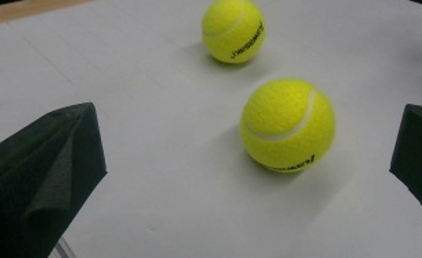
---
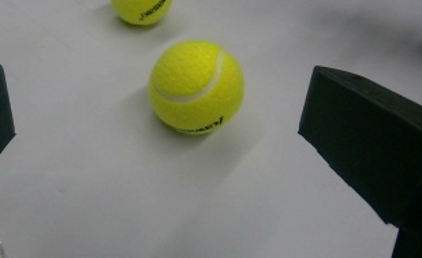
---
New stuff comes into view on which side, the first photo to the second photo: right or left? right
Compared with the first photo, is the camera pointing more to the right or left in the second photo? right
